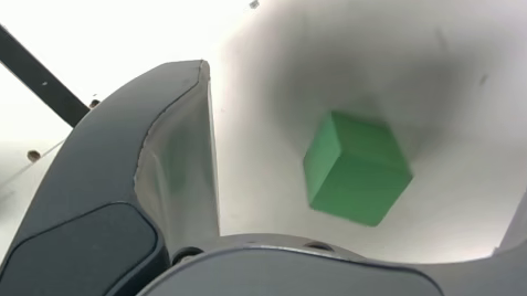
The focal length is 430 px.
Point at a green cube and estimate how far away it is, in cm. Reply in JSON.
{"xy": [356, 169], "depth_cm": 21.4}
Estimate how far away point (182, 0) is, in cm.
22.0
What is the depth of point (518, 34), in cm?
20.9
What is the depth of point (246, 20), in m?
0.222
